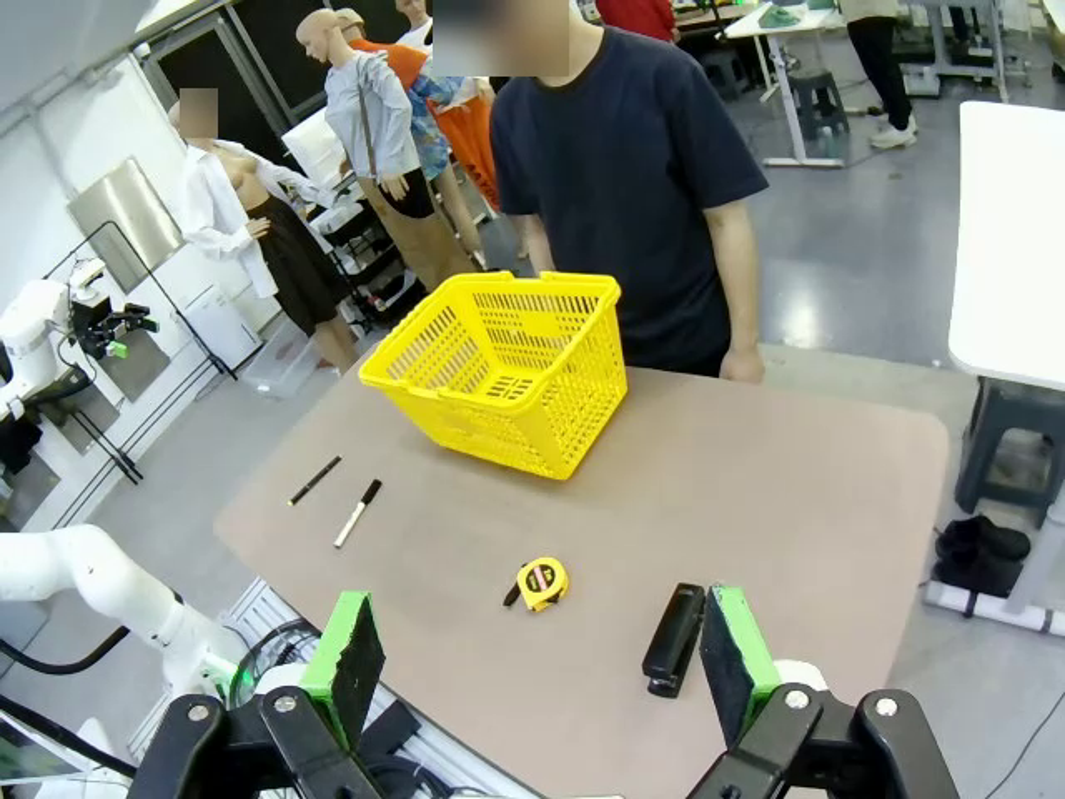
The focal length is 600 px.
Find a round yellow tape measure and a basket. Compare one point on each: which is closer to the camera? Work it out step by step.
Round yellow tape measure: at (541, 583), depth ≈ 70.5 cm
Basket: at (505, 367), depth ≈ 106.1 cm
Compare the depths: 70.5 < 106.1
Answer: round yellow tape measure
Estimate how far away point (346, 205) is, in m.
3.031
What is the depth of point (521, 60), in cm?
70.4
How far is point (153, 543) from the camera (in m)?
2.879
